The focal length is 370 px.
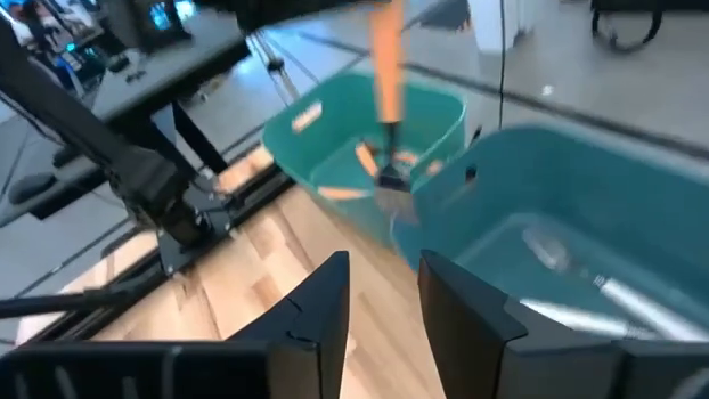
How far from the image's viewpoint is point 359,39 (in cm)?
307.4

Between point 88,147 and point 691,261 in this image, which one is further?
point 88,147

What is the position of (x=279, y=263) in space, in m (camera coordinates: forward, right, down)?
(0.518, -0.105, 0.090)

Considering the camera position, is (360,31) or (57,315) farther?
(360,31)

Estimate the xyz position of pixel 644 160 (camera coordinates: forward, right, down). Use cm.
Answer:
(28.1, 22.2, -3.0)

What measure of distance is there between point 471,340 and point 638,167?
30.0cm

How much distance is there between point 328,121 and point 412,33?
2586 mm

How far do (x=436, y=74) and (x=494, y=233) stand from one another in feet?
6.954

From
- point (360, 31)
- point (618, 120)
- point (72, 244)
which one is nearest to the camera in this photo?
point (618, 120)

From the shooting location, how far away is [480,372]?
66 millimetres

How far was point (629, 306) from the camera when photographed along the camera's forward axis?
1.044 feet

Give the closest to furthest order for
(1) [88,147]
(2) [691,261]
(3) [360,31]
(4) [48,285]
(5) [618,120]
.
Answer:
(2) [691,261]
(1) [88,147]
(5) [618,120]
(4) [48,285]
(3) [360,31]

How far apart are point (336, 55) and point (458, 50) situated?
104.5cm

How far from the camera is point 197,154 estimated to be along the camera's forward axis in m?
1.397

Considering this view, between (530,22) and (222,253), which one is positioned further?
(530,22)

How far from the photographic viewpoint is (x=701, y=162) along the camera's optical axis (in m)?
1.296

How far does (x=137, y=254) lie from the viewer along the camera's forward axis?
0.662 meters

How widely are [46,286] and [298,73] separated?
7.476ft

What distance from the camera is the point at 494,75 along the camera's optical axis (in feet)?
6.889

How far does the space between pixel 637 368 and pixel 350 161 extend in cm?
57.8

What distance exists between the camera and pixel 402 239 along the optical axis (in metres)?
0.337

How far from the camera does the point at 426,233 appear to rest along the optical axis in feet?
1.213

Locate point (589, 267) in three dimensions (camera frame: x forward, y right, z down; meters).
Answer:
(0.354, 0.227, 0.065)
